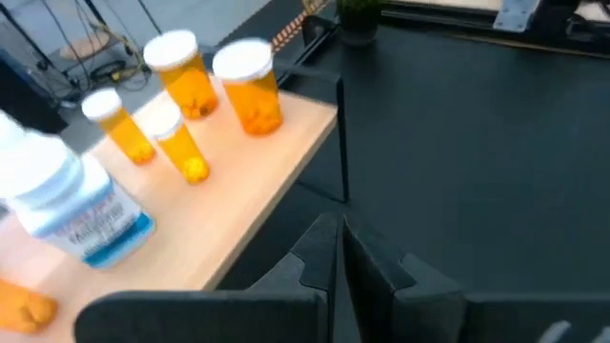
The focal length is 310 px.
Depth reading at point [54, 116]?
187.3 cm
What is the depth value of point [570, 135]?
41.2 cm
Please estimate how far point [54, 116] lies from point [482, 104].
231.2 cm
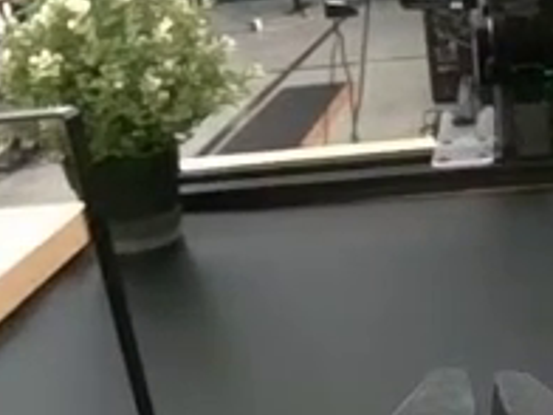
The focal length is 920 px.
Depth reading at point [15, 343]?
59.3 cm
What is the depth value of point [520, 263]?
57.6 cm
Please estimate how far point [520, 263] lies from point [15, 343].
32.5 cm
